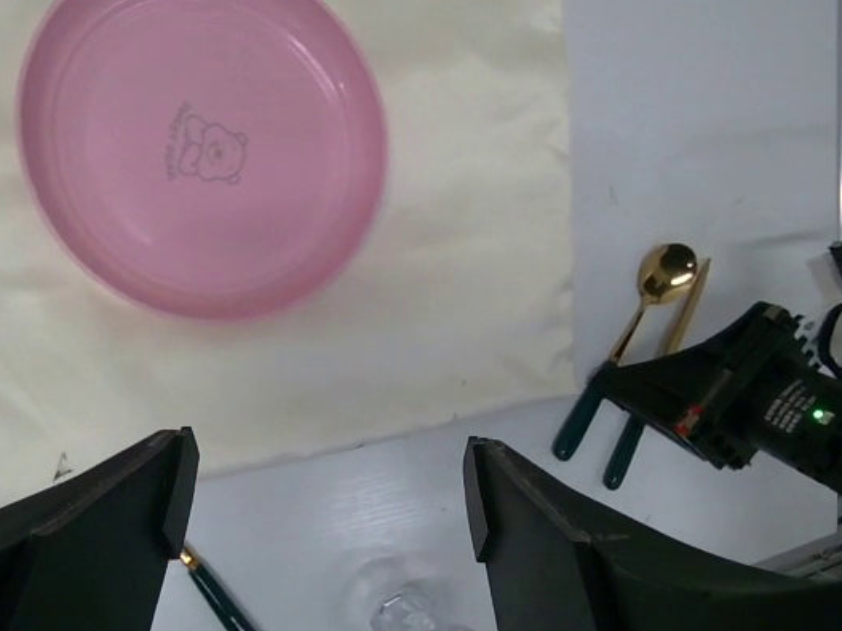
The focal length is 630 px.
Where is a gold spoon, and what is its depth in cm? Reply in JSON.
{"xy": [659, 286], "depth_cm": 47.4}
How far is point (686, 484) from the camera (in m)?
0.518
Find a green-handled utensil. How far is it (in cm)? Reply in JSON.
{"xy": [221, 595], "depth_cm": 39.8}
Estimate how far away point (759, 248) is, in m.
0.508
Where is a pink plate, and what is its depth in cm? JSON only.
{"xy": [205, 147], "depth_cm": 35.8}
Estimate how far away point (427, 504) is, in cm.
44.3
